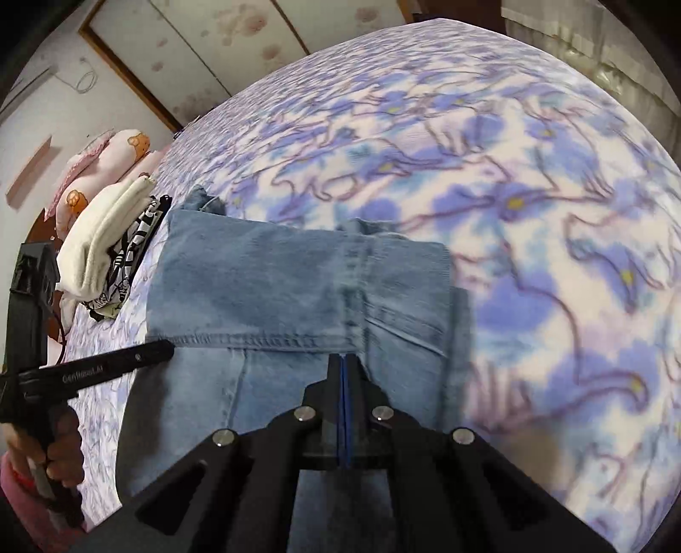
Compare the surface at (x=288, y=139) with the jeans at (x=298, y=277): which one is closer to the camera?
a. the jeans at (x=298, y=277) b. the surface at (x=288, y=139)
a
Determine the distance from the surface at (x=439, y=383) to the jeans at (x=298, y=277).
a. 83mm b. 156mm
a
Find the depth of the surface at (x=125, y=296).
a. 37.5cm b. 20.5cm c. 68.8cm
a
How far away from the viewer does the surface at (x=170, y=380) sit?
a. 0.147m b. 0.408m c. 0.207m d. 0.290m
a
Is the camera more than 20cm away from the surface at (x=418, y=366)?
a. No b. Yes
a
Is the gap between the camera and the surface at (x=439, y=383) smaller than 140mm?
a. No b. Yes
b
